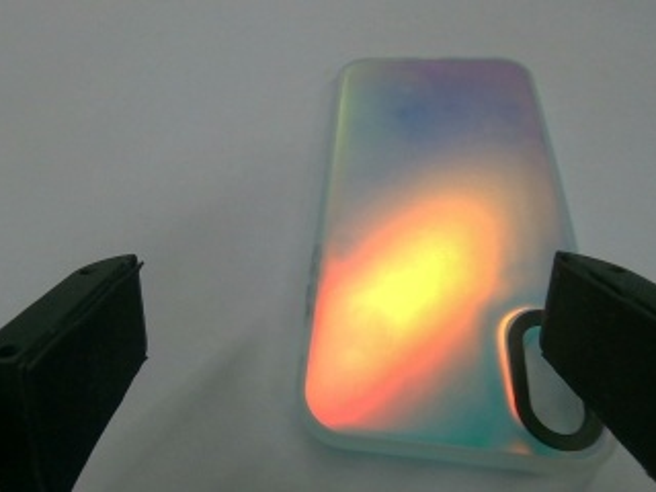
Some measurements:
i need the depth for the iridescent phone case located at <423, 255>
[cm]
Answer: 14.1 cm, roughly.
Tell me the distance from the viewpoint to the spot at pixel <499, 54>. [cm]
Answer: Close to 19.5 cm.
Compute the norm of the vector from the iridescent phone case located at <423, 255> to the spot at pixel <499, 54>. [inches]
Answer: Roughly 4.3 in.
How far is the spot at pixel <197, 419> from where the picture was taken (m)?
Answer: It's roughly 0.114 m from the lens.
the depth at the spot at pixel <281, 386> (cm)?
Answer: I'd say 11.9 cm.
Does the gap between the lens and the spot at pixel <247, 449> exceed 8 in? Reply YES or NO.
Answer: NO
